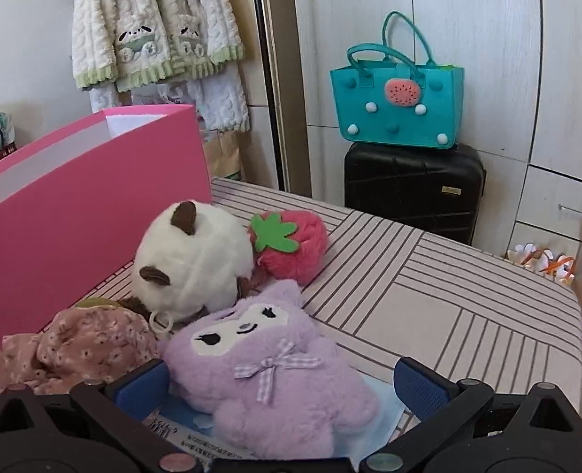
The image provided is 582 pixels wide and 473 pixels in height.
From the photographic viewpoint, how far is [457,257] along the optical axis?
269 mm

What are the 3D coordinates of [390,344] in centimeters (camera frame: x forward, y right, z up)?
(20.2, 6.2, -6.5)

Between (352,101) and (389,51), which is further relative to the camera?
(352,101)

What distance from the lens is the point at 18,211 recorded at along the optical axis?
0.197 meters

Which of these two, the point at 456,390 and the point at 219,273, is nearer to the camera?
the point at 456,390

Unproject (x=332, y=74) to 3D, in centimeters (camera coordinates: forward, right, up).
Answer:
(80.0, 10.2, 40.4)

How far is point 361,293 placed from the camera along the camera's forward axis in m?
0.243

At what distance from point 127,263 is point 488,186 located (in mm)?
981

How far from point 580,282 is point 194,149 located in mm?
1064

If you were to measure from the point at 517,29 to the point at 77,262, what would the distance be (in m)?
1.025

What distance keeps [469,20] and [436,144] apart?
37.8cm

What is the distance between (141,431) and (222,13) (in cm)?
125.3

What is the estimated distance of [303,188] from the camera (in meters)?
1.366

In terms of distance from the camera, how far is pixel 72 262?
247mm

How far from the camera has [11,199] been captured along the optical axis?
19.0 centimetres

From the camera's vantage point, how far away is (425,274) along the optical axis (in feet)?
0.839

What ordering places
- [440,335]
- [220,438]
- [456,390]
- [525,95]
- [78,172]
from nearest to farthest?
[456,390] → [220,438] → [440,335] → [78,172] → [525,95]

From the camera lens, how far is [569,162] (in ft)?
2.418

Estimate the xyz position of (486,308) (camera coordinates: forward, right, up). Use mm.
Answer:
(219, 141, -47)

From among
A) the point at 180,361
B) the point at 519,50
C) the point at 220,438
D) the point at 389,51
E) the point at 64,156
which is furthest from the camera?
the point at 519,50

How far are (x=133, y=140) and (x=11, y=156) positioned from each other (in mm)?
215

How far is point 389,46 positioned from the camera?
85.7cm

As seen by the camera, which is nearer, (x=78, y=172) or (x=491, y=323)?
(x=491, y=323)
